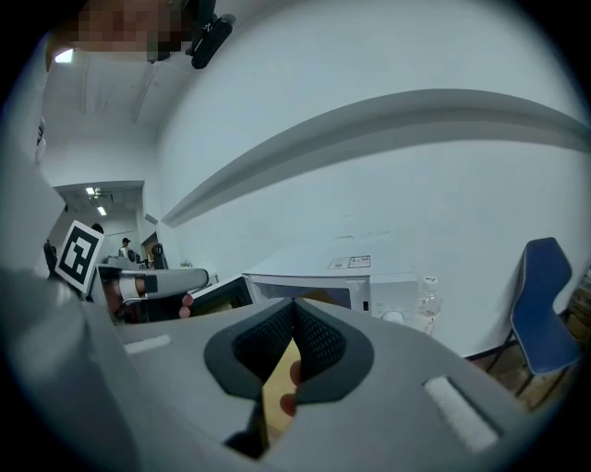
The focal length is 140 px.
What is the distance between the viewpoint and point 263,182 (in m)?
0.80

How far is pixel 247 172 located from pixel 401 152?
0.86m

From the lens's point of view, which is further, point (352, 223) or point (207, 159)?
point (207, 159)

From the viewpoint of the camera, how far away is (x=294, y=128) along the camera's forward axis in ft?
1.66

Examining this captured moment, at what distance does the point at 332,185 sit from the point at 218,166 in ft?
2.24

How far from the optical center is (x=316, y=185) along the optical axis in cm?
64.8

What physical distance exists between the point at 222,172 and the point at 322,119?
0.66m

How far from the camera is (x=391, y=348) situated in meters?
0.04

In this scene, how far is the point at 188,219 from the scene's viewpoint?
1398 millimetres

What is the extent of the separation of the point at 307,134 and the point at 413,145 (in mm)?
465

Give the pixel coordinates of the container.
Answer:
(319, 298)

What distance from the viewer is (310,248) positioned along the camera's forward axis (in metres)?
0.53

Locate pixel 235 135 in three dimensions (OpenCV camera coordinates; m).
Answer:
(-0.336, -0.544, 0.646)

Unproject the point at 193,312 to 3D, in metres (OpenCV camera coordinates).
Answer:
(-0.247, 0.194, 0.265)

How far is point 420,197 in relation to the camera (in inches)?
17.46

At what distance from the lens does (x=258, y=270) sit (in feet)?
1.32

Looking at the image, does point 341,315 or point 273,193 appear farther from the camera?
point 273,193

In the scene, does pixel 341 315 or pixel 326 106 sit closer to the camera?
pixel 341 315
